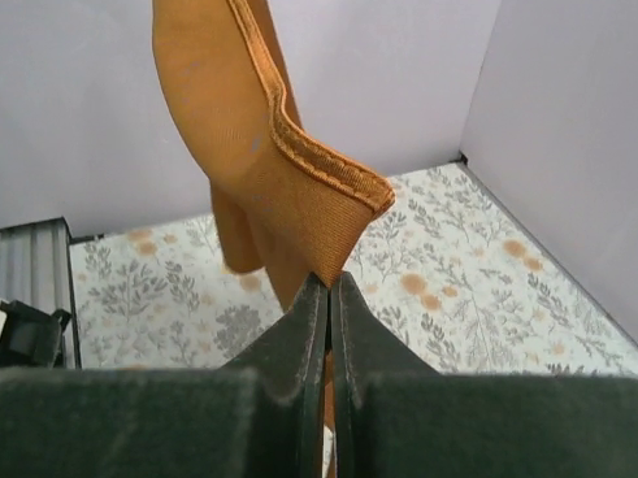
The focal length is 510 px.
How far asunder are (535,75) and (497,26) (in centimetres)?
12.3

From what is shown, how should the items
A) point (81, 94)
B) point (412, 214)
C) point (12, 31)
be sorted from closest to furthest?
1. point (12, 31)
2. point (81, 94)
3. point (412, 214)

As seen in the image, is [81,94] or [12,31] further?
[81,94]

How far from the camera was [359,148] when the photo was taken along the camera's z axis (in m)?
0.930

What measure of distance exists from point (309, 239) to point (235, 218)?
74mm

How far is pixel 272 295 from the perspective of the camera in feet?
2.413

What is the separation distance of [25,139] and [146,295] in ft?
0.879

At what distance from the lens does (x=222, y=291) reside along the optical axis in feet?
2.407

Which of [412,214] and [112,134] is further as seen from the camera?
[412,214]

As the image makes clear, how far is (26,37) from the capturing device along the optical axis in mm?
611

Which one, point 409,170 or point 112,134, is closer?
point 112,134

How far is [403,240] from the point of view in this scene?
832mm

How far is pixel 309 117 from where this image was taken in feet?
2.766

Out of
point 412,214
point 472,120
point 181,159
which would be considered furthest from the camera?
point 472,120

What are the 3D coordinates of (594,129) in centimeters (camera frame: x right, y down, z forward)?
(40.2, -16.0, 72.1)

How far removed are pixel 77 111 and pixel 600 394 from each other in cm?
77.2

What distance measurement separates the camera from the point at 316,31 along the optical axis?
745 millimetres

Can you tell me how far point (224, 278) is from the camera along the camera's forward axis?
75.2 cm

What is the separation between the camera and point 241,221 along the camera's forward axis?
214 millimetres

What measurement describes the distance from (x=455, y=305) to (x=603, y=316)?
22.5cm

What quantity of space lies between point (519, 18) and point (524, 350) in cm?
52.4

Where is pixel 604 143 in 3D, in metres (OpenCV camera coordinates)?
(0.411, -0.137, 0.711)

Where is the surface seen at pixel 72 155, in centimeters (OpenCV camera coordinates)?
(-35.6, -12.1, 73.9)
